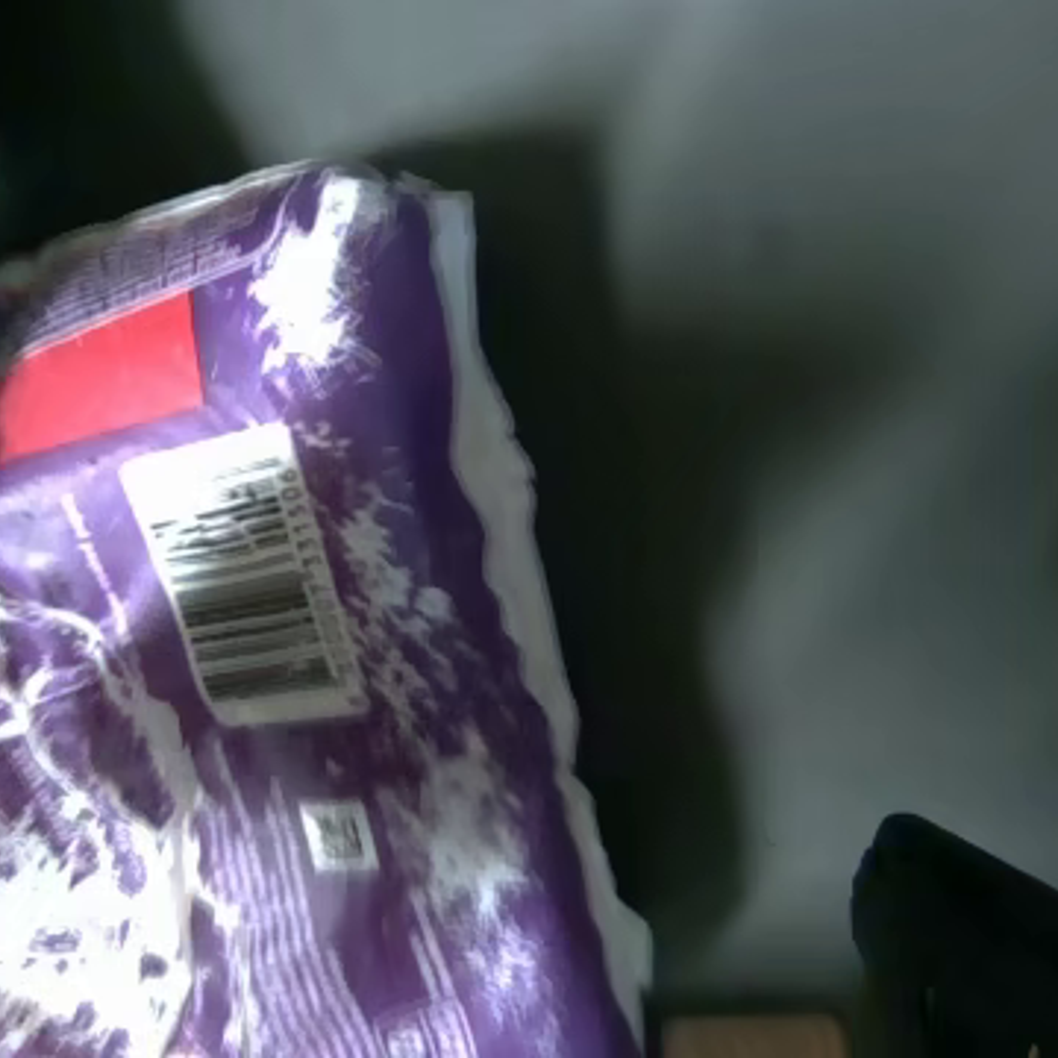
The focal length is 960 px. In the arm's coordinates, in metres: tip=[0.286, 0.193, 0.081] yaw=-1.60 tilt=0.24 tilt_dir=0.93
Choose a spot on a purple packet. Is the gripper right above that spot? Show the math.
Purple packet: at (195, 692)
Spot straight below the gripper: (408, 780)
Offset right in the picture: about -0.026 m
Offset up in the picture: about 0.007 m
Picture right, in the arm's axes = (cos(yaw), sin(yaw)) = (cos(-1.60), sin(-1.60)) = (-0.029, -1.000)
Picture up, in the arm's axes = (-sin(yaw), cos(yaw)) = (1.000, -0.029)
Move = offset right * picture right + offset up * picture up = -0.026 * (-0.029, -1.000) + 0.007 * (1.000, -0.029) = (0.008, 0.026) m
Goal = tip + move = (0.286, 0.193) + (0.008, 0.026) = (0.294, 0.219) m
Length of the move = sqrt(0.008^2 + 0.026^2) = 0.027 m
Lined up (within 0.02 m)? 0.027 >= 0.02, so no
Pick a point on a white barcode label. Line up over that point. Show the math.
White barcode label: at (216, 489)
Spot straight below the gripper: (408, 780)
Offset right in the picture: about -0.022 m
Offset up in the picture: about 0.033 m
Picture right, in the arm's axes = (cos(yaw), sin(yaw)) = (cos(-1.60), sin(-1.60)) = (-0.029, -1.000)
Picture up, in the arm's axes = (-sin(yaw), cos(yaw)) = (1.000, -0.029)
Move = offset right * picture right + offset up * picture up = -0.022 * (-0.029, -1.000) + 0.033 * (1.000, -0.029) = (0.034, 0.021) m
Goal = tip + move = (0.286, 0.193) + (0.034, 0.021) = (0.320, 0.214) m
Length of the move = sqrt(0.034^2 + 0.021^2) = 0.040 m
Lined up before moving (within 0.02 m)? 0.040 >= 0.02, so no
